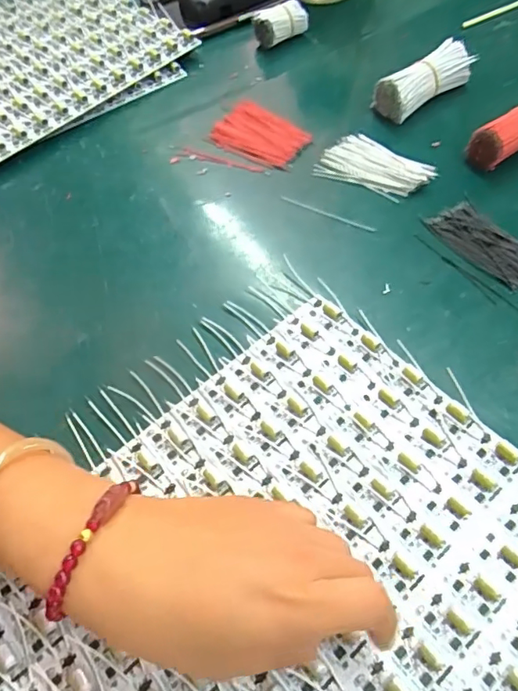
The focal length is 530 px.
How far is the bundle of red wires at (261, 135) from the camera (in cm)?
46.9
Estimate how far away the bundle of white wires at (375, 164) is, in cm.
43.9
